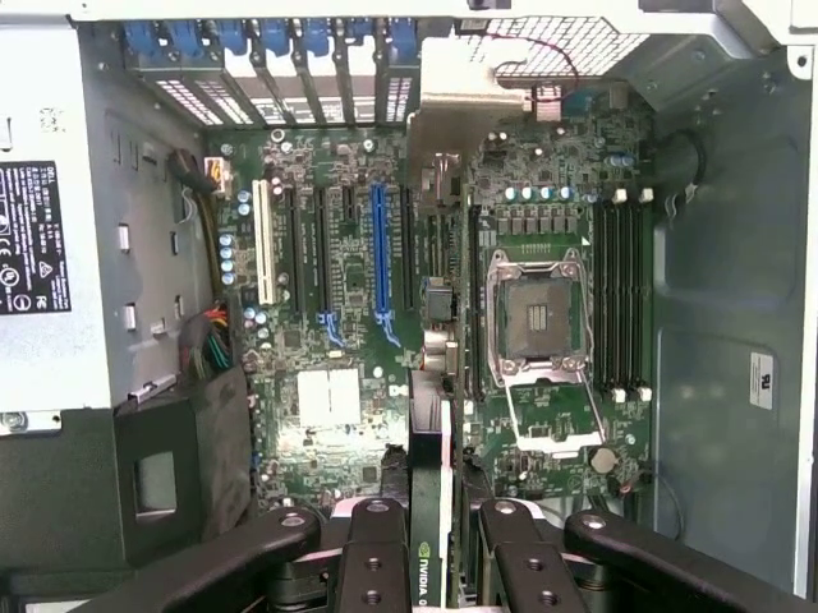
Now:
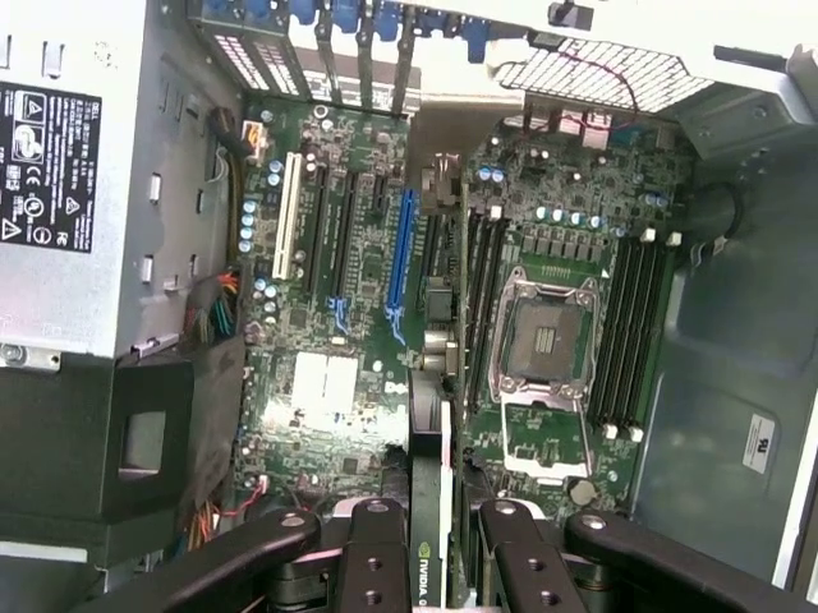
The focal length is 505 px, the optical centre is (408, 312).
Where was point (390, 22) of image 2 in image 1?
[320, 37]
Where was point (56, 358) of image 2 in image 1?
[57, 417]
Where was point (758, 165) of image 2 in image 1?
[711, 107]
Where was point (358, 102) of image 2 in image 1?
[312, 120]
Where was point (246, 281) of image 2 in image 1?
[234, 312]
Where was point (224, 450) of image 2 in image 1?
[241, 479]
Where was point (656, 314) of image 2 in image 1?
[643, 272]
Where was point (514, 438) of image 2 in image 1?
[525, 419]
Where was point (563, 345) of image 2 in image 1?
[556, 319]
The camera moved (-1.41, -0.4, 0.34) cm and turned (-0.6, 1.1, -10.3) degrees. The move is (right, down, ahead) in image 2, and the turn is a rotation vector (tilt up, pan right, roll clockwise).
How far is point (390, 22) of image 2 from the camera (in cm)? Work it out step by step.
Match in image 1: (320, 37)
Lens distortion: small
Corrected for the turn = (320, 37) rotated by (0.6, -1.1, 10.3) degrees = (361, 17)
Parallax in x = 361 - 390 = -29 px
Pixels from centre = 361 - 408 = -47 px
Depth = (focal length · move right - pixels from centre · move ahead) / parallax = (505 · (-1.41) - (-47) · 0.34) / (-29) = (-712.05 - (-15.98)) / (-29) = -696.07 / (-29) = 24.0 cm
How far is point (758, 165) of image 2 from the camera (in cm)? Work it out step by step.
Match in image 1: (711, 107)
Lens distortion: small
Corrected for the turn = (711, 107) rotated by (0.6, -1.1, 10.3) degrees = (731, 160)
Parallax in x = 731 - 758 = -27 px
Pixels from centre = 731 - 408 = 323 px
Depth = (focal length · move right - pixels from centre · move ahead) / parallax = (505 · (-1.41) - 323 · 0.34) / (-27) = (-712.05 - 109.82) / (-27) = -821.87 / (-27) = 30.4 cm
